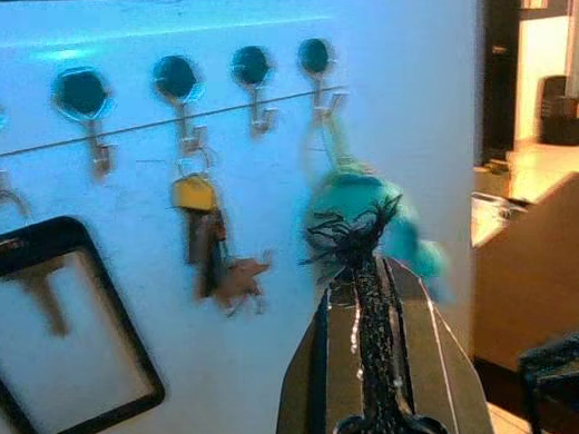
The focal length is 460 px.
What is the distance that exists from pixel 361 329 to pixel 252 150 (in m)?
0.166

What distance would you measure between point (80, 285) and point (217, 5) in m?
0.142

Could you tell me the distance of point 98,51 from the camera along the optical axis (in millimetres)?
188

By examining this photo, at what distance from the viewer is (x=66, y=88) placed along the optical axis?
0.603 ft

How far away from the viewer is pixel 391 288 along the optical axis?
0.091m

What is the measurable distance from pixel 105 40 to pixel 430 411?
18.6 centimetres

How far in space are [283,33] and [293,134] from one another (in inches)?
2.01

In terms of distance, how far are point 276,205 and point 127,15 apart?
113mm

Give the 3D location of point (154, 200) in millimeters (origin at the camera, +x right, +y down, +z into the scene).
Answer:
(-62, -7, 212)

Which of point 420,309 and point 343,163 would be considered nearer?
point 420,309

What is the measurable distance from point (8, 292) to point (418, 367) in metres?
0.180

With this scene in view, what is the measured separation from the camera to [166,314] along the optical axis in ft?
0.739

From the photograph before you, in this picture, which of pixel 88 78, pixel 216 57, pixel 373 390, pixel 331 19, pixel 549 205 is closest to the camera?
pixel 373 390

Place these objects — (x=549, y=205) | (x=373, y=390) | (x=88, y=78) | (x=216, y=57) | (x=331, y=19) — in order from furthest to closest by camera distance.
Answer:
(x=549, y=205) → (x=331, y=19) → (x=216, y=57) → (x=88, y=78) → (x=373, y=390)

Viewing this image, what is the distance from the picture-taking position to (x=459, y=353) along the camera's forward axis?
76mm

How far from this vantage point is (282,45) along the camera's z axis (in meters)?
0.234

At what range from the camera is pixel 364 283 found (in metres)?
0.093

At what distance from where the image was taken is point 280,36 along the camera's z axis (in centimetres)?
23.3

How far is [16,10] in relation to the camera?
17.1cm

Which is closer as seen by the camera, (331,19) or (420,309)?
(420,309)

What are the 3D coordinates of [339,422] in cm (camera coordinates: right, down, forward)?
(0.7, 3.0, 6.5)

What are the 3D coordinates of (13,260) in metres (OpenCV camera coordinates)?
(-0.112, 0.018, 0.189)

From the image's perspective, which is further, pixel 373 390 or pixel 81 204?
pixel 81 204
